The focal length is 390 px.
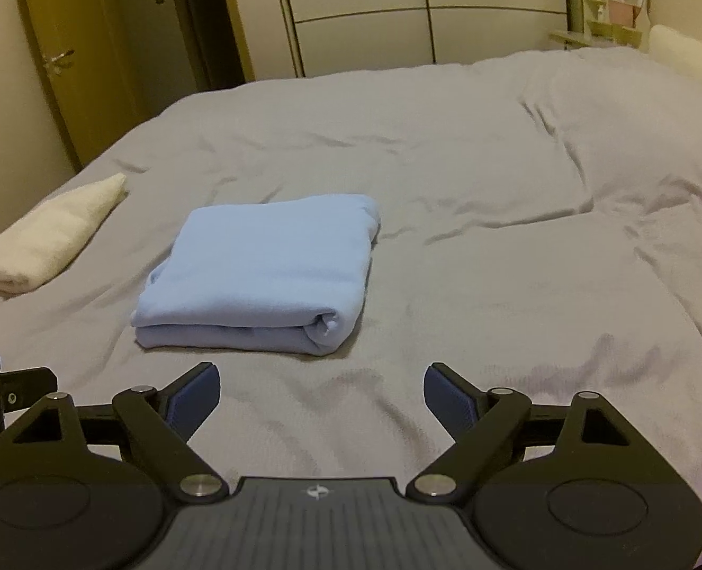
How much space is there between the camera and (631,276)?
345 millimetres

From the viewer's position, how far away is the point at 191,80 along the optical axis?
8.796 feet

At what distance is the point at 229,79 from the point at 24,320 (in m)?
3.007

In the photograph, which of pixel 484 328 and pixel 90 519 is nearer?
pixel 90 519

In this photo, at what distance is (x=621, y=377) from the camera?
254 mm

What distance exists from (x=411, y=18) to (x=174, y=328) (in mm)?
2085

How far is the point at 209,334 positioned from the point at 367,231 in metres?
0.205

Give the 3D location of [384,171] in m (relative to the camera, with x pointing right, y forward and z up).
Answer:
(0.054, 0.610, 0.179)

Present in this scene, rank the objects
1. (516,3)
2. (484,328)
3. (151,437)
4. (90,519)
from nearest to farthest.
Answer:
(90,519) → (151,437) → (484,328) → (516,3)

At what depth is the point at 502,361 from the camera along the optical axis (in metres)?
0.280

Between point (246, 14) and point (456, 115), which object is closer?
point (456, 115)

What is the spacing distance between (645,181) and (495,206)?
0.258 meters

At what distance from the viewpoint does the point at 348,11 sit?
5.730 feet

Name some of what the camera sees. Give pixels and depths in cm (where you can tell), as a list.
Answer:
- light blue garment [264,265]: 36.2 cm
- grey bed [508,265]: 38.4 cm
- white pillow [693,59]
- folded white towel [42,239]: 50.0 cm

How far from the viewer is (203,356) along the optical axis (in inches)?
13.02

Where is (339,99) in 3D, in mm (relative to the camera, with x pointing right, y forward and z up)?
(-24, 917, 462)

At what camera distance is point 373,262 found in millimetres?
414

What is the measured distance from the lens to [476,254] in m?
0.411
